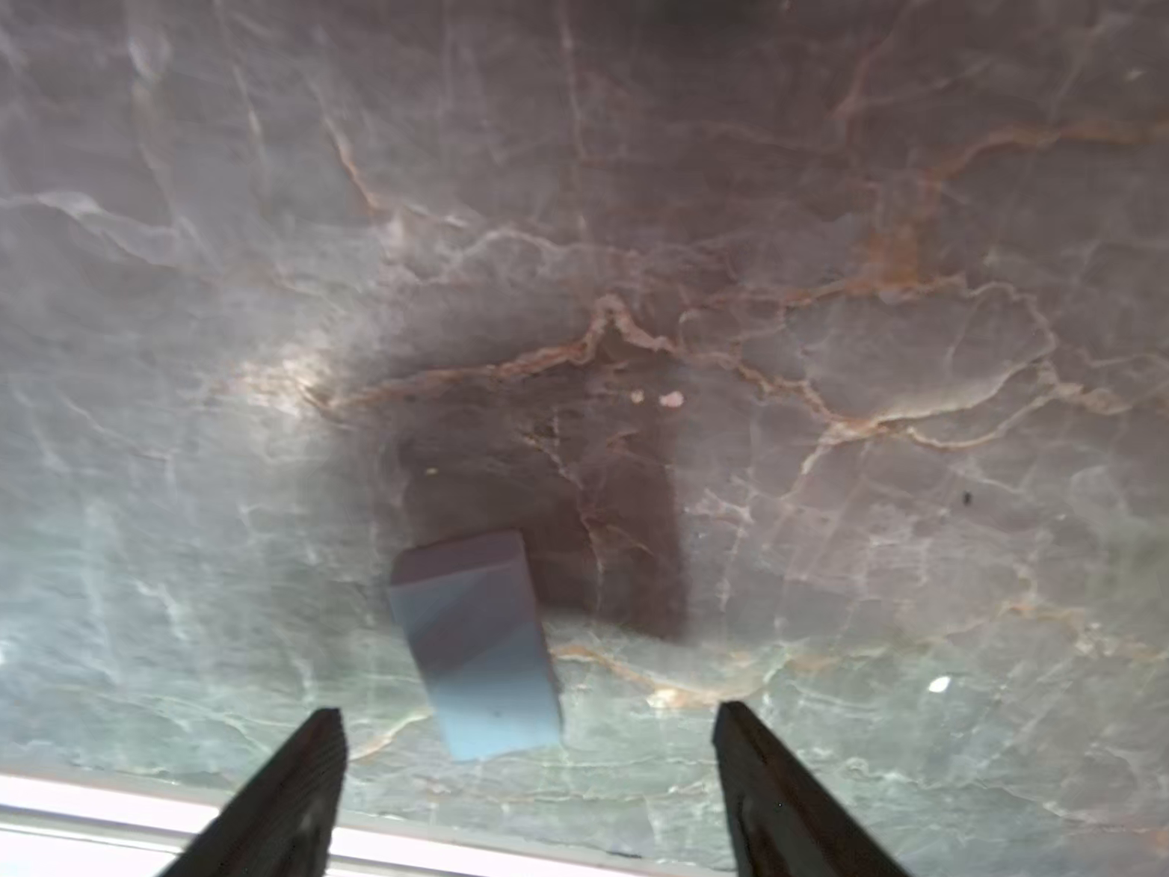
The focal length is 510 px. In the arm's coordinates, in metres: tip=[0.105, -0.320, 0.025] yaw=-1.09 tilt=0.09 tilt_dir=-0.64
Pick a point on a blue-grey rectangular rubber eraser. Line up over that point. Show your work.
Blue-grey rectangular rubber eraser: pixel (462, 590)
Going straight down, the gripper lands at: (526, 701)
Offset right in the picture ≈ -0.012 m
Offset up in the picture ≈ 0.027 m
Picture right, in the arm's axes = (cos(yaw), sin(yaw)) = (cos(-1.09), sin(-1.09)) = (0.462, -0.887)
Picture up, in the arm's axes = (-sin(yaw), cos(yaw)) = (0.887, 0.462)
Move = offset right · picture right + offset up · picture up = -0.012 · (0.462, -0.887) + 0.027 · (0.887, 0.462) = (0.018, 0.023) m
Target = tip + move = (0.105, -0.320) + (0.018, 0.023) = (0.123, -0.297) m
Length of the move = √(0.018² + 0.023²) = 0.029 m
Lined up to begin with (within 0.02 m)? 0.029 ≥ 0.02, so no
